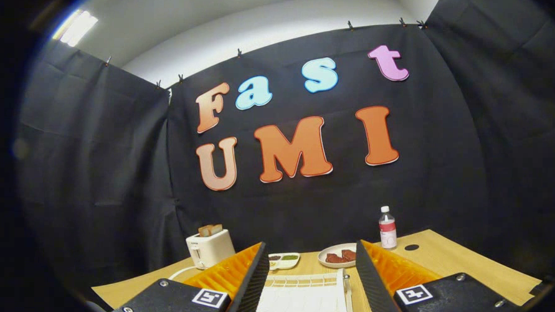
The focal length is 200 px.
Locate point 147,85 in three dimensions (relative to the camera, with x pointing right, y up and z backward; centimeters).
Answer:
(-100.6, 60.1, -122.7)

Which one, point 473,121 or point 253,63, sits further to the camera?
point 253,63

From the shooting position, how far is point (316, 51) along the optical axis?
3.437 ft

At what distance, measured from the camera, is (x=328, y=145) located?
0.879 metres

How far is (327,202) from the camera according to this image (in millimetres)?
825

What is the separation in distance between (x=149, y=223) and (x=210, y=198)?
0.434 meters

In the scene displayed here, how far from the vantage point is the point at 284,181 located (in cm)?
91.2

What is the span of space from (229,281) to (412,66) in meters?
1.219

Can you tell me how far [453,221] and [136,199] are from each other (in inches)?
62.68

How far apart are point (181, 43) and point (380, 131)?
8.094 feet

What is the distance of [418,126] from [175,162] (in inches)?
53.97

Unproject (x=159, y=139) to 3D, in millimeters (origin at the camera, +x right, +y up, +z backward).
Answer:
(-795, 126, -1203)

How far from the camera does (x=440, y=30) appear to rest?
734mm

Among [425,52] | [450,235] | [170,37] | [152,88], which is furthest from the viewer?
[170,37]

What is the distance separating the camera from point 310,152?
89.4 centimetres

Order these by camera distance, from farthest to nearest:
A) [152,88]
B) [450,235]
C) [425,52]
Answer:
[152,88], [425,52], [450,235]

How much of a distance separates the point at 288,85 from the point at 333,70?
0.854ft

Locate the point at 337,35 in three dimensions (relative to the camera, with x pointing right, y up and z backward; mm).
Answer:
(340, 879, -1038)

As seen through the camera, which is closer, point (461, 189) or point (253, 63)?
point (461, 189)

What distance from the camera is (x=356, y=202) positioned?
78.4 cm

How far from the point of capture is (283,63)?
109.5cm

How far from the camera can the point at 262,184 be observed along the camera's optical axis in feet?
3.104

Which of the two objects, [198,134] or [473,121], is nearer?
[473,121]
